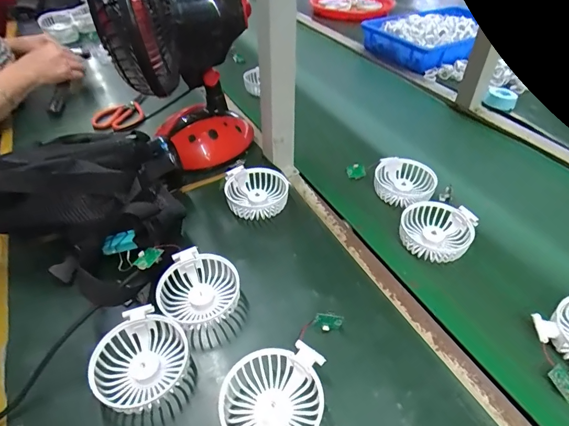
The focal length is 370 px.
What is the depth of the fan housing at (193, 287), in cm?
42.2
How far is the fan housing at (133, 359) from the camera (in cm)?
36.8
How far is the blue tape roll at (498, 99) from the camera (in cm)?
74.4
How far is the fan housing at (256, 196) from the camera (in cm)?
54.1
